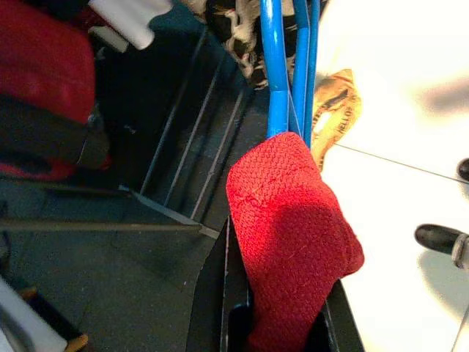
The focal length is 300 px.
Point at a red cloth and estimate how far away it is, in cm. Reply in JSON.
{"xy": [298, 245], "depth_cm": 6.1}
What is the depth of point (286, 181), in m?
0.068
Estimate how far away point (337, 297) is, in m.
0.065
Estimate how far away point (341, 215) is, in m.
0.069
